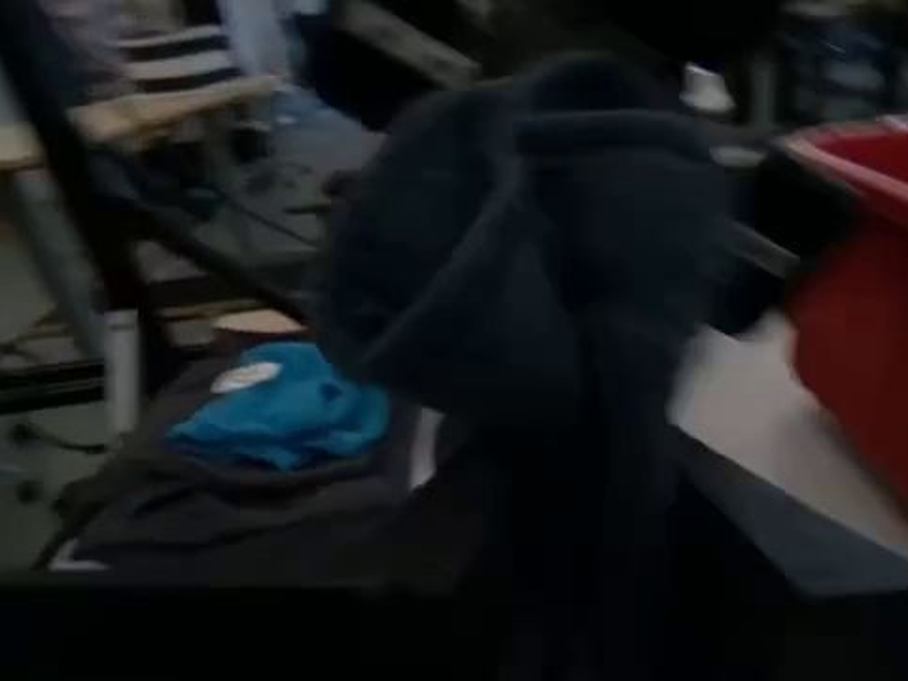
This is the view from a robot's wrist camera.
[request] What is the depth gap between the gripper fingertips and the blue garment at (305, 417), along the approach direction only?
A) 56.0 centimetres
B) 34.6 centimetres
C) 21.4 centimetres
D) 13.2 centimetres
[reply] B) 34.6 centimetres
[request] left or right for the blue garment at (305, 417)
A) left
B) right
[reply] A) left
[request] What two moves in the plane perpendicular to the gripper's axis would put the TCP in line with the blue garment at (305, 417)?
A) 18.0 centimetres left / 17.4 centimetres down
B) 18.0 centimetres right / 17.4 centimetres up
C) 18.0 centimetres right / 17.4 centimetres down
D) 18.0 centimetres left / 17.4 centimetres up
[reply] A) 18.0 centimetres left / 17.4 centimetres down
